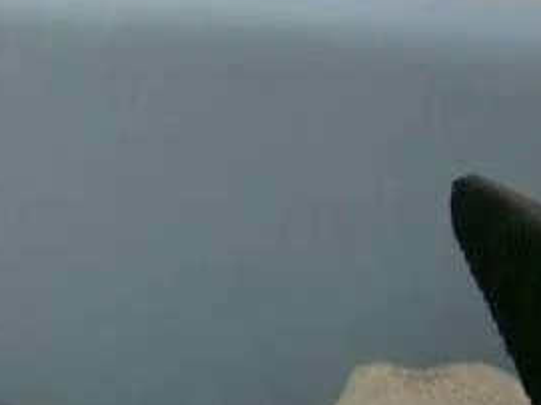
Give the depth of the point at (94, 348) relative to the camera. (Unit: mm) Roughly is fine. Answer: 695 millimeters
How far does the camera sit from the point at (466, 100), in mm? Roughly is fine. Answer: 728 millimeters
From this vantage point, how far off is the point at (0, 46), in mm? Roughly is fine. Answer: 644 millimeters
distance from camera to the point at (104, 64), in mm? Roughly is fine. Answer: 663 millimeters
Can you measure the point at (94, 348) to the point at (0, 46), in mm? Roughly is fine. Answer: 264 millimeters
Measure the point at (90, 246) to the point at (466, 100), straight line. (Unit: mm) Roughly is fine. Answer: 411 millimeters
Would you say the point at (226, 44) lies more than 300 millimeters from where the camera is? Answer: yes
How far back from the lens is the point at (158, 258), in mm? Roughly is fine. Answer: 695 millimeters
